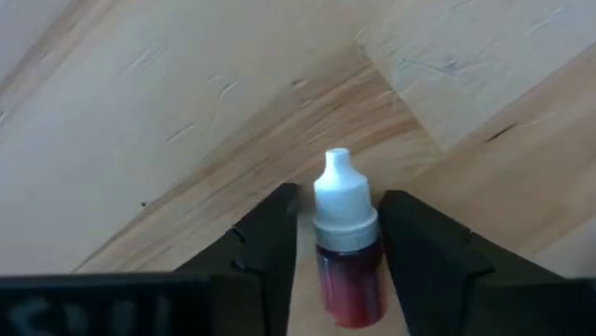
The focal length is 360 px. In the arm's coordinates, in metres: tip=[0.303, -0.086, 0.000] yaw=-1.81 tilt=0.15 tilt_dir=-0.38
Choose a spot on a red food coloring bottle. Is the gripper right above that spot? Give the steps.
Red food coloring bottle: at (348, 268)
Spot straight below the gripper: (342, 200)
Gap right in the picture ≈ 0.000 m
Gap up in the picture ≈ -0.012 m
Picture right, in the arm's axes = (cos(yaw), sin(yaw)) = (cos(-1.81), sin(-1.81)) = (-0.237, -0.972)
Picture up, in the arm's axes = (-sin(yaw), cos(yaw)) = (0.972, -0.237)
Move = gap right × picture right + gap up × picture up = 0.000 × (-0.237, -0.972) + (-0.012) × (0.972, -0.237) = (-0.012, 0.003) m
New position = tip + move = (0.303, -0.086) + (-0.012, 0.003) = (0.291, -0.083) m
Length of the move = √((-0.012)² + 0.003²) = 0.012 m
Lined up (within 0.02 m)? 0.012 < 0.02, so yes
